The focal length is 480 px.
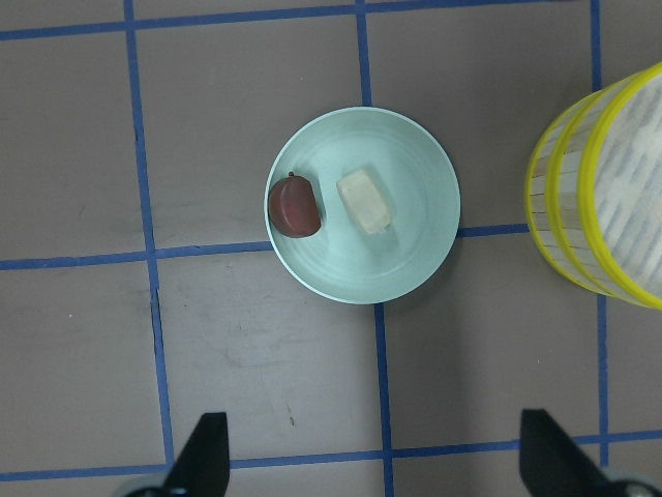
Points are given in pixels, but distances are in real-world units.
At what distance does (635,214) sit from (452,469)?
326mm

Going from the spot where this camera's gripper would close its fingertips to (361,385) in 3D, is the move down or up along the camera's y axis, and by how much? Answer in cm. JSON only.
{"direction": "down", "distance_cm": 9.3}

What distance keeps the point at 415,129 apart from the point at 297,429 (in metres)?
0.345

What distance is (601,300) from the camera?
521 millimetres

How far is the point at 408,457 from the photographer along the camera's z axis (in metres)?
0.531

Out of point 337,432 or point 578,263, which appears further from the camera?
point 337,432

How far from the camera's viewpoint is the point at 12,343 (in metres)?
0.520

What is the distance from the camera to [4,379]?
0.523 metres

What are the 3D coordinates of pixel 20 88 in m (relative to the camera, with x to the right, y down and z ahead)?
(-0.333, -0.168, 0.502)

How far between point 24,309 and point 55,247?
0.076 m

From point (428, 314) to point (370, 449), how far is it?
164mm

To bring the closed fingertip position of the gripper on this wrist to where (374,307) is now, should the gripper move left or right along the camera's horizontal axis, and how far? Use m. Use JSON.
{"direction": "right", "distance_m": 0.031}

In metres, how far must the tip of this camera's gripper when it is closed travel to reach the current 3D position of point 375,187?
0.329

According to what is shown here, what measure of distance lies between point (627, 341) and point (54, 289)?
627 millimetres

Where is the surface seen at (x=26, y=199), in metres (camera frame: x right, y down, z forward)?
(-0.331, -0.052, 0.510)

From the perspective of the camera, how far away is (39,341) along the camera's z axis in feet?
1.706

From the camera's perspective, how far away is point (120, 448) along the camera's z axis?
528 millimetres

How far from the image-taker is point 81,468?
0.530 meters

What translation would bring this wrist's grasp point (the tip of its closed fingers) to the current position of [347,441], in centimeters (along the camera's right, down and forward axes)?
(0.1, 15.6, 36.9)

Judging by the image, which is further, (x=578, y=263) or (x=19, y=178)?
(x=19, y=178)

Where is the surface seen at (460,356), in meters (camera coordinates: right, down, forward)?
(0.137, 0.119, 0.524)

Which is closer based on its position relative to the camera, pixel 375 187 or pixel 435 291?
pixel 375 187

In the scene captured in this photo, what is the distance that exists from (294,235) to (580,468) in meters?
0.384

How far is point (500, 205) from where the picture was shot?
0.514 metres

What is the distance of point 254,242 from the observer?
20.28 inches
